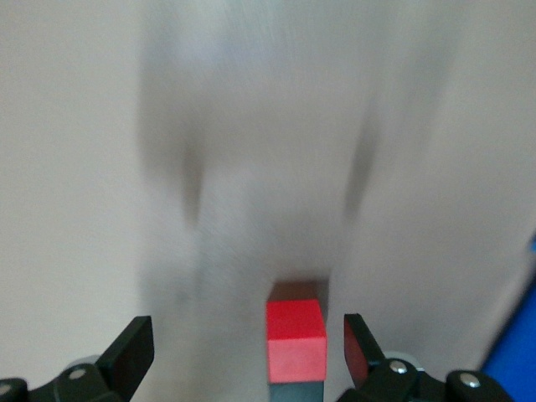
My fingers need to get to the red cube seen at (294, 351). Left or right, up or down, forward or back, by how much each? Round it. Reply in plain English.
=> 1in to the right, 1in down and 0in forward in the gripper frame.
